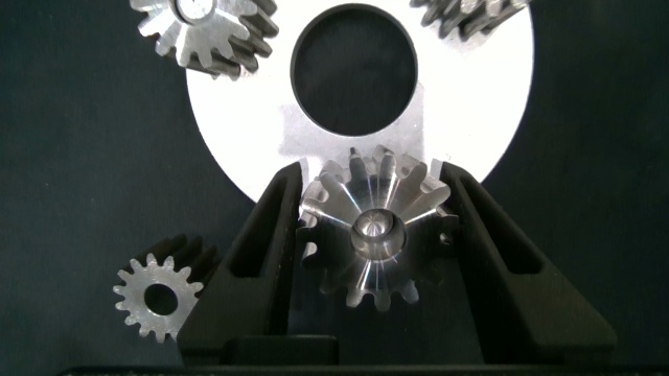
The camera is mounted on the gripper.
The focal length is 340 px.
(1) Verify: the spot at pixel (x=237, y=290) has smaller depth from the camera than the spot at pixel (x=413, y=45).
Solution: Yes.
(2) Please report the distance between the lens and the spot at pixel (x=124, y=211). [inches]
Solution: 6.4 inches.
(3) Next, the distance between the spot at pixel (x=356, y=231) and the spot at pixel (x=42, y=337). [inches]
Solution: 7.7 inches.
(4) Estimate the distance from the camera to the spot at pixel (x=356, y=231). [inches]
Solution: 4.0 inches.
(5) How far away does the spot at pixel (x=42, y=337) sit from the point where this was shot? [inches]
Solution: 7.2 inches.
